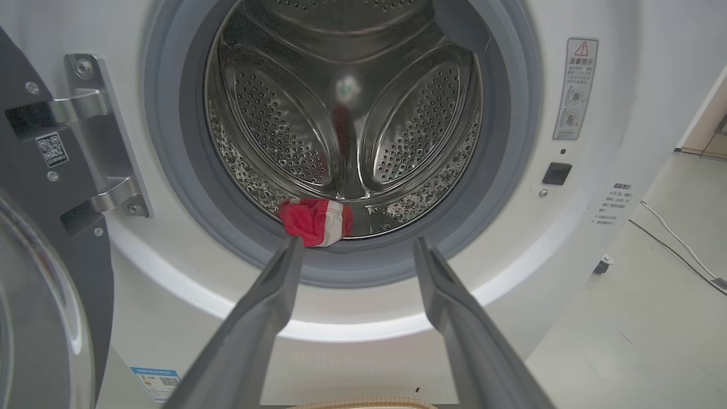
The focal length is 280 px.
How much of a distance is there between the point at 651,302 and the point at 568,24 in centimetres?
102.4

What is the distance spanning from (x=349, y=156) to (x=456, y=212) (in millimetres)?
319

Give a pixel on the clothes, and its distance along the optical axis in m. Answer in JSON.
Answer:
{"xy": [315, 221], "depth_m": 0.351}

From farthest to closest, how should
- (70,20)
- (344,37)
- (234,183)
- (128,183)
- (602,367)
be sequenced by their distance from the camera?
(602,367) > (344,37) > (234,183) > (128,183) > (70,20)

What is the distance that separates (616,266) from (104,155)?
4.340 ft

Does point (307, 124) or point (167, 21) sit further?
point (307, 124)

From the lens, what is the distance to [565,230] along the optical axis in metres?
0.272

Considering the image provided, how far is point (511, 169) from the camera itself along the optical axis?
24.6 cm

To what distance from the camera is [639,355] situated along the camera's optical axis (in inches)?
24.41

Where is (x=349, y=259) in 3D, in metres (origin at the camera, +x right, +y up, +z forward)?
(-0.017, -0.067, 0.322)

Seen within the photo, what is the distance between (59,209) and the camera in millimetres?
172

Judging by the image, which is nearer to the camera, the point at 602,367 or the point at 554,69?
the point at 554,69

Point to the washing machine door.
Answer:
[40, 296]

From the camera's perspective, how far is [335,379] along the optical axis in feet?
1.266

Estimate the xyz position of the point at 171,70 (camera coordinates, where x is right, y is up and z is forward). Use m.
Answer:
(-0.142, 0.098, 0.196)

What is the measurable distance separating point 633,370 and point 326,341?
0.730 metres

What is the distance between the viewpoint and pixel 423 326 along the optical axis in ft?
1.106

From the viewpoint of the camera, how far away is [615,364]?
0.595m

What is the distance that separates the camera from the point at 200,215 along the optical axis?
0.261 metres
